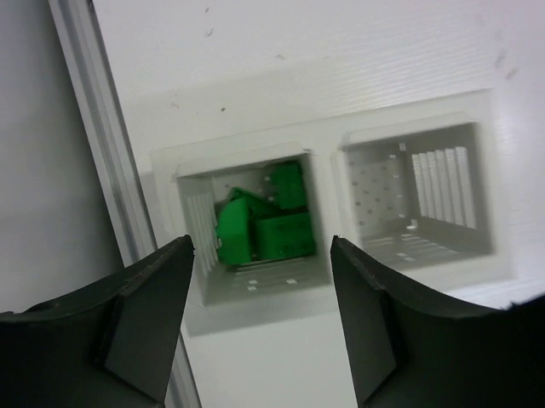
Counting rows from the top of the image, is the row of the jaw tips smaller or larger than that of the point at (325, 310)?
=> smaller
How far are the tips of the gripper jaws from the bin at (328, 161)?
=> 2.4 inches
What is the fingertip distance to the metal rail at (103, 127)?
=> 10.5 inches
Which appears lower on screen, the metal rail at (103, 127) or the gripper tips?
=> the gripper tips
